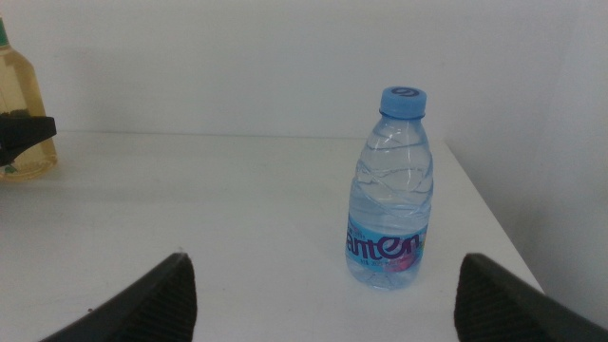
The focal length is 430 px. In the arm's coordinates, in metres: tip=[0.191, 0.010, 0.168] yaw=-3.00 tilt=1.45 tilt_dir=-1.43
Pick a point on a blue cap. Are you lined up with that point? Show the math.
Blue cap: pixel (404, 99)
Spot straight below the gripper: below the picture
Offset right in the picture ≈ 0.063 m
Offset up in the picture ≈ 0.200 m
Picture right, in the arm's axes = (cos(yaw), sin(yaw)) = (cos(-3.00), sin(-3.00)) = (-0.990, -0.141)
Picture up, in the arm's axes = (-sin(yaw), cos(yaw)) = (0.141, -0.990)
Move = offset right × picture right + offset up × picture up = 0.063 × (-0.990, -0.141) + 0.200 × (0.141, -0.990) = (-0.034, -0.207) m
New position = tip + move = (0.191, 0.010) + (-0.034, -0.207) = (0.157, -0.197) m
Distance to move = √((-0.034)² + (-0.207)²) = 0.210 m
Lined up (within 0.02 m)? 0.210 ≥ 0.02, so no
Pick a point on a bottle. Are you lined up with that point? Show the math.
Bottle: pixel (391, 186)
Spot straight below the gripper: below the picture
Offset right in the picture ≈ 0.063 m
Offset up in the picture ≈ 0.193 m
Picture right, in the arm's axes = (cos(yaw), sin(yaw)) = (cos(-3.00), sin(-3.00)) = (-0.990, -0.141)
Picture up, in the arm's axes = (-sin(yaw), cos(yaw)) = (0.141, -0.990)
Move = offset right × picture right + offset up × picture up = 0.063 × (-0.990, -0.141) + 0.193 × (0.141, -0.990) = (-0.035, -0.200) m
New position = tip + move = (0.191, 0.010) + (-0.035, -0.200) = (0.156, -0.190) m
Distance to move = √((-0.035)² + (-0.200)²) = 0.203 m
Lined up (within 0.02 m)? 0.203 ≥ 0.02, so no
